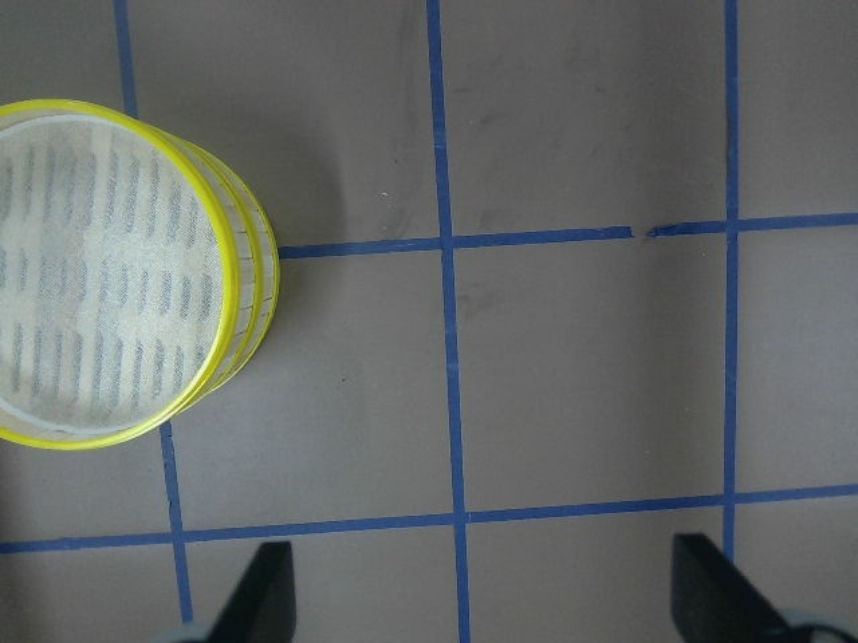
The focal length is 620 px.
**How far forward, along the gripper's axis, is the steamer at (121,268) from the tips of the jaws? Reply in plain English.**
Ignoring sideways offset, the steamer at (121,268) is ahead of the fingertips along the gripper's pointing direction by 26.5 centimetres.

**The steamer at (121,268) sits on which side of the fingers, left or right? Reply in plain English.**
To grasp the steamer at (121,268), the jaws have to slide left.

